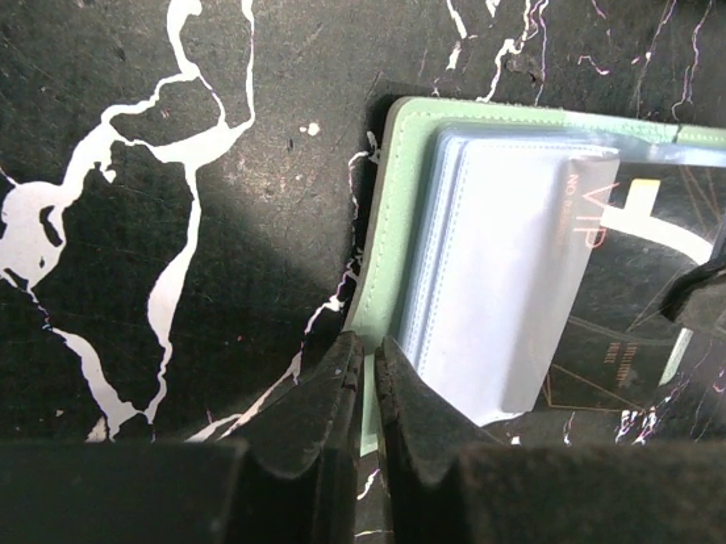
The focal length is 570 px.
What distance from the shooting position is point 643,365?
0.619ft

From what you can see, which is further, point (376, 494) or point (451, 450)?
point (376, 494)

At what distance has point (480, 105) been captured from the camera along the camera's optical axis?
0.448 ft

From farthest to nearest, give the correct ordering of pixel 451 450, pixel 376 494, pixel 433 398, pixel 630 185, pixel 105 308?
pixel 376 494 → pixel 630 185 → pixel 105 308 → pixel 433 398 → pixel 451 450

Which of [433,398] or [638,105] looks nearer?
[433,398]

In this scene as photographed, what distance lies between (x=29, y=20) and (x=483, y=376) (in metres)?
0.135

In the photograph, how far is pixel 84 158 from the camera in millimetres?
103

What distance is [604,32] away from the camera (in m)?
0.149

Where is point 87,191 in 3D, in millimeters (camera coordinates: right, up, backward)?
(-51, 15, -105)

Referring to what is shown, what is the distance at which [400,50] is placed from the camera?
123 mm

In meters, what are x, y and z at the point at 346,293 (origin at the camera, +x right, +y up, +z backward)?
(-0.004, -0.006, -0.145)

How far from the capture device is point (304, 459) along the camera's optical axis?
66 mm

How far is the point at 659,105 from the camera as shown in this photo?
0.567 ft

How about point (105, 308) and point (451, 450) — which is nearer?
point (451, 450)

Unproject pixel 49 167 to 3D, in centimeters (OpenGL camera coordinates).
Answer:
(-5.5, 1.8, -10.1)

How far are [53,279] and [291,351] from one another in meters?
0.057

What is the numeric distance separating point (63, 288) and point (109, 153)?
28mm

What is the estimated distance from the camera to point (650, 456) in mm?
33

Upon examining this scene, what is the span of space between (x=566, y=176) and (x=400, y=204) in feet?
0.153

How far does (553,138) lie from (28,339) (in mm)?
129

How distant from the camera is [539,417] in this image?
21.6 centimetres

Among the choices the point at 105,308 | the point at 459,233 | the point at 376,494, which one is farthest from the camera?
the point at 376,494

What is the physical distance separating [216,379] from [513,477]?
0.376 ft
